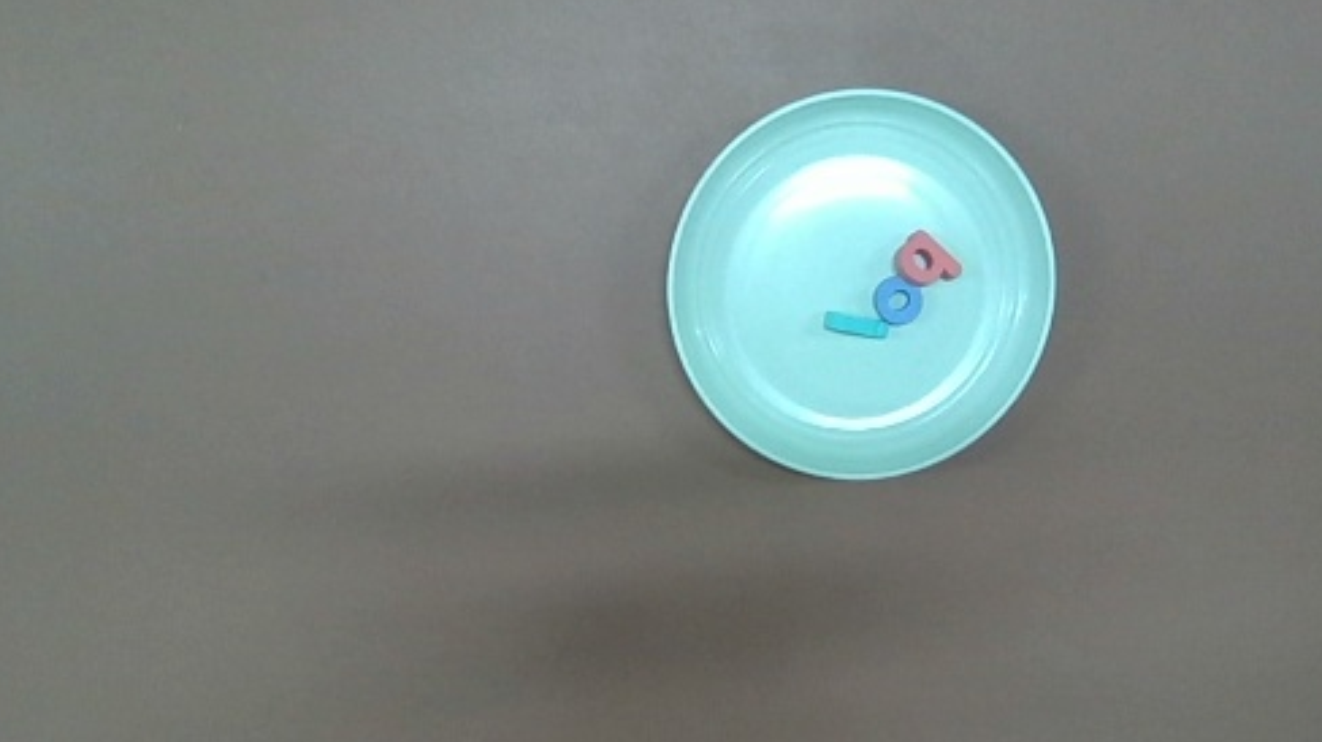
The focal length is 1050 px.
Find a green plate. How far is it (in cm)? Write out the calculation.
Pixel: (803, 212)
Endpoints: (725, 420), (999, 146)
Size in the image = sqrt((999 - 725)**2 + (420 - 146)**2) = 387 px
Actual size ~ 19.4 cm
Distance from the camera = focal length * actual size / size in the image = 1050 * 19.4 / 387 = 52.6 cm
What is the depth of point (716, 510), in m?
0.578
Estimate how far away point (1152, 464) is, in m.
0.580
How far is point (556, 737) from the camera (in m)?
0.598
